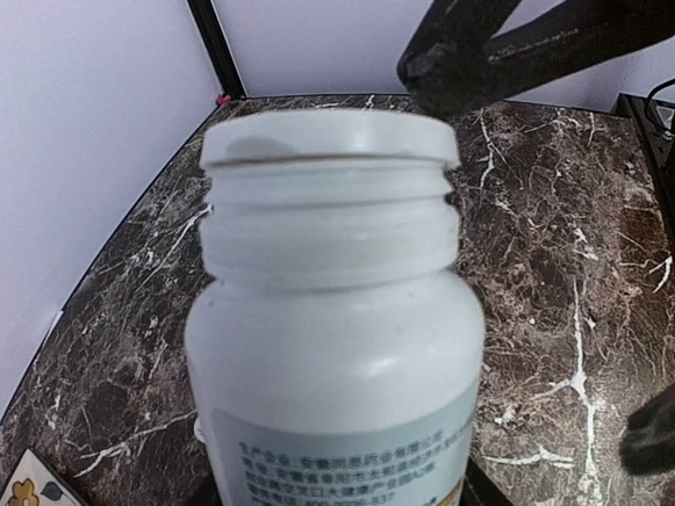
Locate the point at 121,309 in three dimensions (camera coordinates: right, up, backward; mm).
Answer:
(-259, -67, -426)

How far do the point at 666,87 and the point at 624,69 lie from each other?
3.33 inches

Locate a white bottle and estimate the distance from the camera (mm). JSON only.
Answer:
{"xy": [335, 362], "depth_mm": 48}

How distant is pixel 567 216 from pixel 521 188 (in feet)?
0.21

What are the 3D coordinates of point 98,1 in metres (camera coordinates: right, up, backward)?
(-0.355, 0.376, -0.437)

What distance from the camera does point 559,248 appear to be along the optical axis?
1.169 feet

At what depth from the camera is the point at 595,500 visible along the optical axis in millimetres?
210

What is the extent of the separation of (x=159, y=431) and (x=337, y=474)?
0.34m

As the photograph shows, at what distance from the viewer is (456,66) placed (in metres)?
0.06

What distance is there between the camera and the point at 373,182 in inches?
1.96

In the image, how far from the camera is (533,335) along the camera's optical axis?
308mm

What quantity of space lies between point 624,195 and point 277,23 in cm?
62.2

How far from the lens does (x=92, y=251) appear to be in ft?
1.70

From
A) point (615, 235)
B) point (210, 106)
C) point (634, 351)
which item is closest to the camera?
point (634, 351)

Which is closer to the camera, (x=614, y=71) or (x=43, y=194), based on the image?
(x=43, y=194)

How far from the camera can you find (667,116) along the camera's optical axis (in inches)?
17.53

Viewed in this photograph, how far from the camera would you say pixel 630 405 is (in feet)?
0.81

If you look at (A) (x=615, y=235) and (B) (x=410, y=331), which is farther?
(A) (x=615, y=235)
